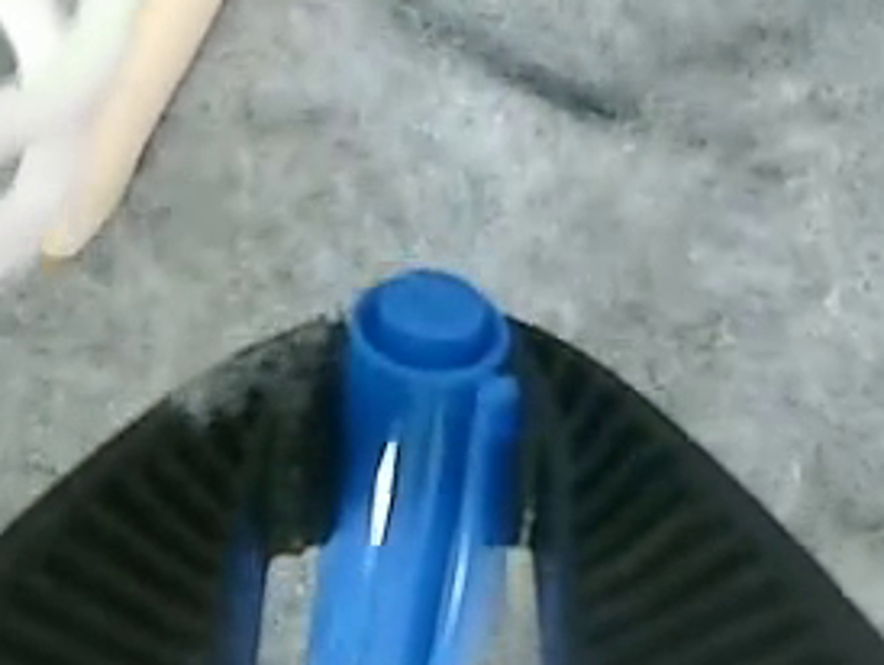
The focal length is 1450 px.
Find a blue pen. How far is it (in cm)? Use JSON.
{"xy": [411, 566], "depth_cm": 12.3}
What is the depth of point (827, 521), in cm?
23.3
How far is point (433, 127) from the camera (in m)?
0.197
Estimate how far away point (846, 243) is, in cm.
20.6
